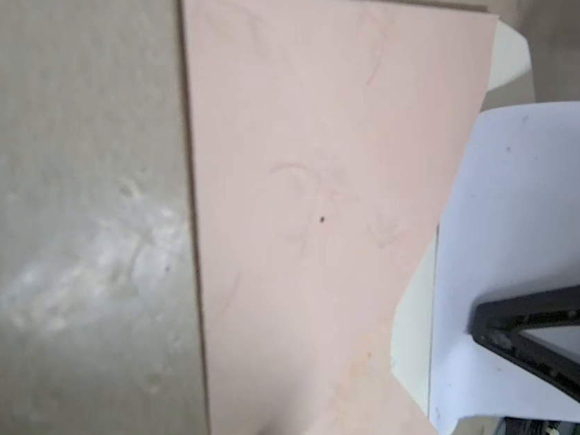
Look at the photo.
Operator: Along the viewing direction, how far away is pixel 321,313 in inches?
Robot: approx. 4.0 inches
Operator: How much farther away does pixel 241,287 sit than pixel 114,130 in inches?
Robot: approx. 0.9 inches
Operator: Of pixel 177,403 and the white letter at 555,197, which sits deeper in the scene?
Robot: the white letter at 555,197
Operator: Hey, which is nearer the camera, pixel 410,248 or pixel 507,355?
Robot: pixel 410,248
